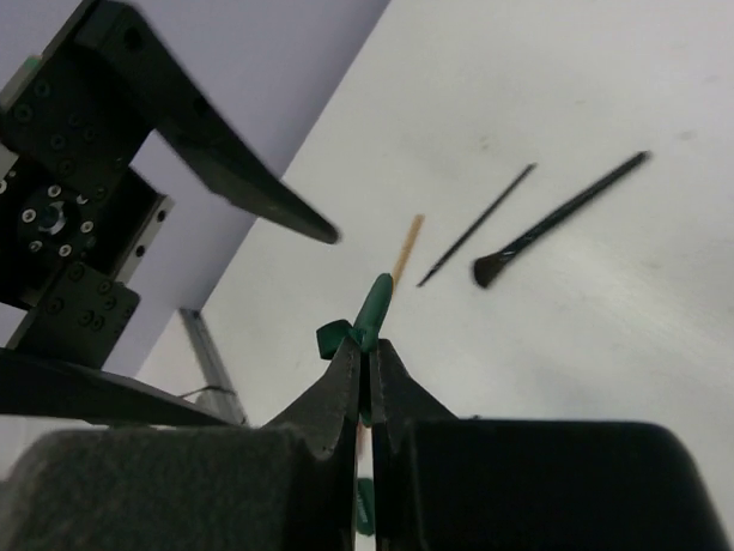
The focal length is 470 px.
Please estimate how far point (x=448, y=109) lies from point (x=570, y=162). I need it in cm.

Around 16.9cm.

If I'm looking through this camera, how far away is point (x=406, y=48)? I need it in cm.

Around 60.8cm.

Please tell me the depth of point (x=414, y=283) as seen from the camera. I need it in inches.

Around 19.6in.

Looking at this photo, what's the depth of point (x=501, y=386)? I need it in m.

Around 0.406m.

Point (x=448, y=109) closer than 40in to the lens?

Yes.

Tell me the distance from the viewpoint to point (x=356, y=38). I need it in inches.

Around 28.0in.

